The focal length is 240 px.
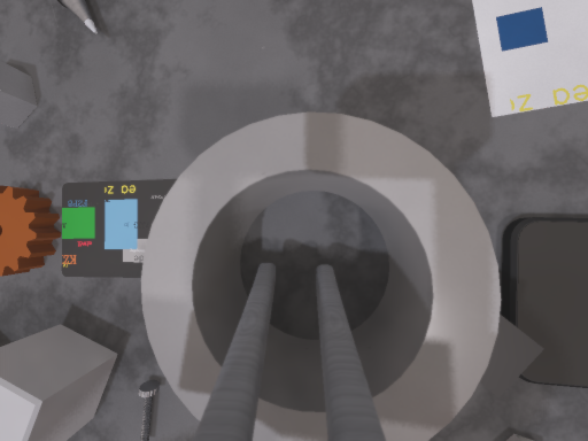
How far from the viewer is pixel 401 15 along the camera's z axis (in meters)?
0.121

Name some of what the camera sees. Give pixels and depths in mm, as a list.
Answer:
- card (108, 225): 137 mm
- block (51, 385): 106 mm
- bolt (147, 393): 124 mm
- gear (25, 230): 130 mm

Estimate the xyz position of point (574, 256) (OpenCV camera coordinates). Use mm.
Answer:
(119, 15, 104)

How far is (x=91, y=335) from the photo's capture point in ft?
0.454

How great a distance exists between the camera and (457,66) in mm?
118

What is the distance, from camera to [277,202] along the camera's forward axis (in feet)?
0.417

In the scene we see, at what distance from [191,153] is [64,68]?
95 mm

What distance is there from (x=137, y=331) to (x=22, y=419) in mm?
47

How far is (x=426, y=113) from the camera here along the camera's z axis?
11.9cm

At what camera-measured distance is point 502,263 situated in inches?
4.44

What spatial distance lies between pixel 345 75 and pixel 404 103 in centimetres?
3.3

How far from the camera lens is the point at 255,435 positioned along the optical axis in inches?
3.07

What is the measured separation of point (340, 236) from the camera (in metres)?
0.123

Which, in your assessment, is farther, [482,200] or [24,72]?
[24,72]

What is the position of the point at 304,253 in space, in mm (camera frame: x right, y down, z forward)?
(6, 17, 125)

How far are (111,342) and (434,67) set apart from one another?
22.4cm

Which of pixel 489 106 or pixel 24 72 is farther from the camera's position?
pixel 24 72
